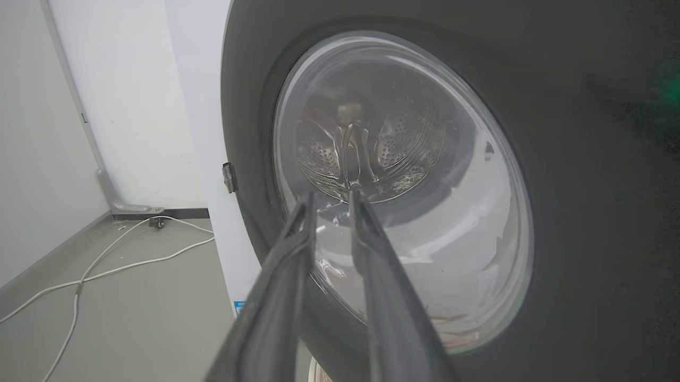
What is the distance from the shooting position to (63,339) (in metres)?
0.621

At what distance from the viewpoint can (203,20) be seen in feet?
1.128

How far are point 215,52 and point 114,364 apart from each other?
731mm

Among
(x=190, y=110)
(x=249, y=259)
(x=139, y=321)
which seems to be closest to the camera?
(x=190, y=110)

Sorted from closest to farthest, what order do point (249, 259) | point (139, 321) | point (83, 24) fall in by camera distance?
point (249, 259)
point (139, 321)
point (83, 24)

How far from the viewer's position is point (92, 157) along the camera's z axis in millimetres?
994

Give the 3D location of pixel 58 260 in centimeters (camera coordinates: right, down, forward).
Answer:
(-95.5, 26.5, 84.7)

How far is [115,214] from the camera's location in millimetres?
1091

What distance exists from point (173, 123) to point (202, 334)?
737mm

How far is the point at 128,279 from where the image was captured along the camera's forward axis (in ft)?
2.669

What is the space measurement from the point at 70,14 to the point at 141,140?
450 mm

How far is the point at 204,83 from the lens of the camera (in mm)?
374

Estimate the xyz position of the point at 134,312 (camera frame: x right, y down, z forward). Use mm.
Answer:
(-566, 360, 707)

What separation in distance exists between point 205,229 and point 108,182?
452mm

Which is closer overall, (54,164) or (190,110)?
(190,110)

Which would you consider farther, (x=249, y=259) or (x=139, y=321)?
(x=139, y=321)

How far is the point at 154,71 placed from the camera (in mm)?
889

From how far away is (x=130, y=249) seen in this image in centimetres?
95.0

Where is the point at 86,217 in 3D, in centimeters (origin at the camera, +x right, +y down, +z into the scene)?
(-96.0, 13.2, 96.3)

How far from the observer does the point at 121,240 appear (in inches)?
39.27

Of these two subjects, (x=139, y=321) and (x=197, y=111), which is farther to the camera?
(x=139, y=321)

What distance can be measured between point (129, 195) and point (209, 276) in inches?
23.23

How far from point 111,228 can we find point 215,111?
105.8cm
